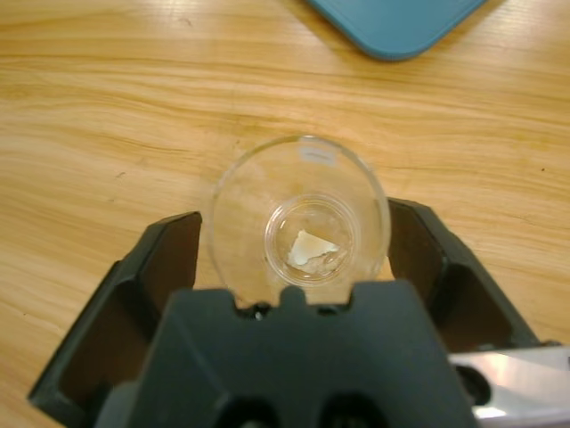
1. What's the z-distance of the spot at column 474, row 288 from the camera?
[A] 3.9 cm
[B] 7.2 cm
[B]
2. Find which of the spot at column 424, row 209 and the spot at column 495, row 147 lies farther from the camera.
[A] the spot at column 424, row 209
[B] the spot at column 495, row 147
[B]
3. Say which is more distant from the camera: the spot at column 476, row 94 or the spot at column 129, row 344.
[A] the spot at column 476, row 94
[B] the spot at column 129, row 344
[A]
